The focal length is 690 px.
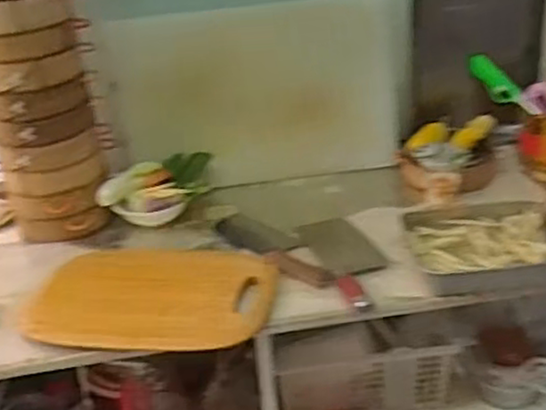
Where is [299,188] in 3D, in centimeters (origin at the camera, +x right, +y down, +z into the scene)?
(4.9, -3.0, 126.3)

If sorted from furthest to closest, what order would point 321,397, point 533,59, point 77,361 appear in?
1. point 533,59
2. point 321,397
3. point 77,361

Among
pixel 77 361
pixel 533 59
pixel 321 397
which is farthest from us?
pixel 533 59

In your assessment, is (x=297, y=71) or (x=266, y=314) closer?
(x=266, y=314)

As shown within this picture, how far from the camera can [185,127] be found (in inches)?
49.93

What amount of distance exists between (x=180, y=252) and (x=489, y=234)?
0.470 metres

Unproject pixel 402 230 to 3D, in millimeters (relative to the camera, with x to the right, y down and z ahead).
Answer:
(202, 40, 1077)

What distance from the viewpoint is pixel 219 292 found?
1.001 metres

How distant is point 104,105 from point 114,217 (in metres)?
0.195

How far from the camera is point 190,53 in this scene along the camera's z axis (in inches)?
48.09

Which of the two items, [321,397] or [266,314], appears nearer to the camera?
[266,314]

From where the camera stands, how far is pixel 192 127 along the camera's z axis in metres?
1.271

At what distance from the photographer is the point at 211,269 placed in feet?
3.390

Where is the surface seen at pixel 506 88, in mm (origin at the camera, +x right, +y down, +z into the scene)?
(449, -224, 1323)

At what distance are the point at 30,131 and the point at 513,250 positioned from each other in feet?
2.543

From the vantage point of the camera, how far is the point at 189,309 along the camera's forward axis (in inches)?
38.70

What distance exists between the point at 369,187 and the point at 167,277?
411mm

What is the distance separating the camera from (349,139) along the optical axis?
1.245 meters

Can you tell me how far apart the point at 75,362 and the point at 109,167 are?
0.410 m

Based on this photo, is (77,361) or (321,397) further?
(321,397)

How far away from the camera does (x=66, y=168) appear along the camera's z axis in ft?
3.920

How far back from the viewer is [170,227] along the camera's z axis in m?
1.198

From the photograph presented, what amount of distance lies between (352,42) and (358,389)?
1.955 feet
